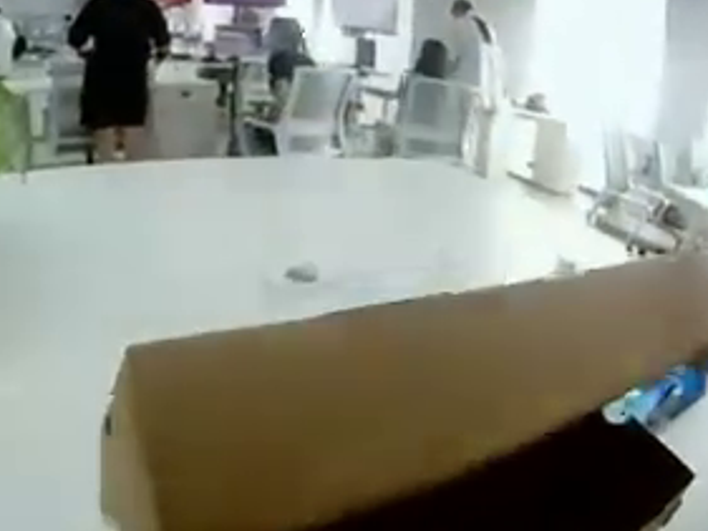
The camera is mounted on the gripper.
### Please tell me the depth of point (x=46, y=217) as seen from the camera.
0.68 metres

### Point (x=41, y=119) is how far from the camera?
2.68 metres

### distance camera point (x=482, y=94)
3.48 metres

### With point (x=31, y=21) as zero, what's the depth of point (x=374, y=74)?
-1.21 metres

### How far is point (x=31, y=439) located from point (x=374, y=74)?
3.87 metres

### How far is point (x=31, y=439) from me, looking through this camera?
0.30 metres

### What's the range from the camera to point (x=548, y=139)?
4.67 metres

